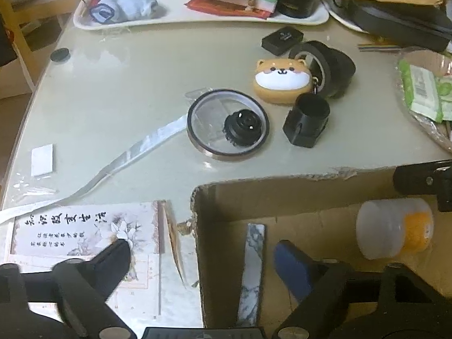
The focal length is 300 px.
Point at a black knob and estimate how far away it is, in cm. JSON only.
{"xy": [228, 129], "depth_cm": 30.4}
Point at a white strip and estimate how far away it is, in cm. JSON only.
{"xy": [109, 166], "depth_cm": 30.0}
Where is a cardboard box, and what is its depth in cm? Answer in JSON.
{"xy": [287, 186], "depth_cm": 22.3}
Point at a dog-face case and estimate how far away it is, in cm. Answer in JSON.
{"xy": [283, 76], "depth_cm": 30.9}
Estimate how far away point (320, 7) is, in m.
0.442
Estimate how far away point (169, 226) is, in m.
0.272
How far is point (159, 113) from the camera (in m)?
0.337
